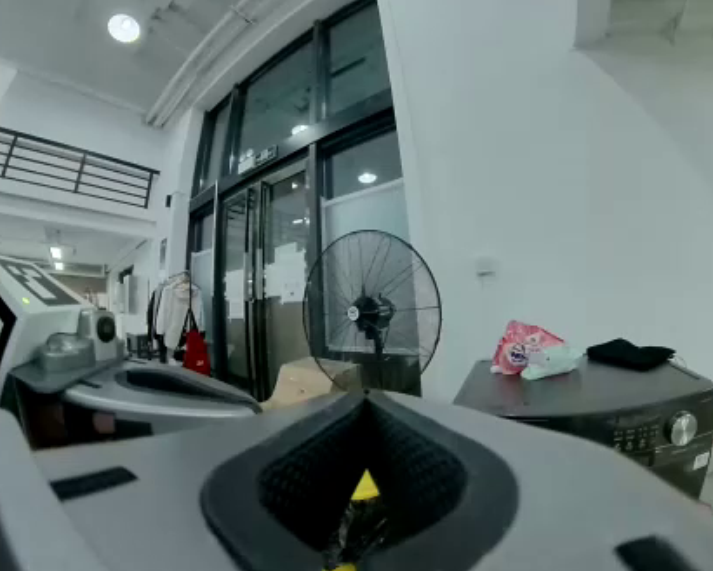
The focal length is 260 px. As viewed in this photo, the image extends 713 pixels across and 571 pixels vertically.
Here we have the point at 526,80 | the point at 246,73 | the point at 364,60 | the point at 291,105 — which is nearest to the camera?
the point at 526,80

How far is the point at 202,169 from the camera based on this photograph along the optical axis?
355.4cm

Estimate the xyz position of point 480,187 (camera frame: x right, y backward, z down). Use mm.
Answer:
(647, -1229, -506)

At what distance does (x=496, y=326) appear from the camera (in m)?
1.19

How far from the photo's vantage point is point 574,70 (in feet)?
2.94

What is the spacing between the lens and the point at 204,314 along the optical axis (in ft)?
10.20

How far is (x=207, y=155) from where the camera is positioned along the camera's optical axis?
3.56 metres

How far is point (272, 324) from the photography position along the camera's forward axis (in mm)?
2498

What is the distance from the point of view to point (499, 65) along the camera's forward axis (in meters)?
1.12

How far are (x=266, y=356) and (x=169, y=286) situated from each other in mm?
1470

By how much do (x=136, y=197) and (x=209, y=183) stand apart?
5.595 ft

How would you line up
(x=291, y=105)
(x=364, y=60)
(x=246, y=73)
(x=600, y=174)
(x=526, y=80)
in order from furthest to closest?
(x=246, y=73), (x=291, y=105), (x=364, y=60), (x=526, y=80), (x=600, y=174)

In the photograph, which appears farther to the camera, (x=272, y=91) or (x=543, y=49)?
(x=272, y=91)

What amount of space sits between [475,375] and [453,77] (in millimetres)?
1665

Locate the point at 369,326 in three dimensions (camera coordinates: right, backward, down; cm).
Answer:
(6.0, -122.6, 19.2)

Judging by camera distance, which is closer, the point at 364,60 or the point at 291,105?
the point at 364,60

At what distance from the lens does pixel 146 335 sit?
3.04m

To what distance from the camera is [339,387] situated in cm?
151.6

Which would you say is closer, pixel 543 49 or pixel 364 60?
pixel 543 49

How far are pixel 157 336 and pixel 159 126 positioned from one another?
157.08 inches

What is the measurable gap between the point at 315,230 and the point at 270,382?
1556 mm

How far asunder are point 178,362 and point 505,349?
3234 mm

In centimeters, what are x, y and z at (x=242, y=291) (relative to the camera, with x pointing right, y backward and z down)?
(-122.7, -272.5, 7.6)
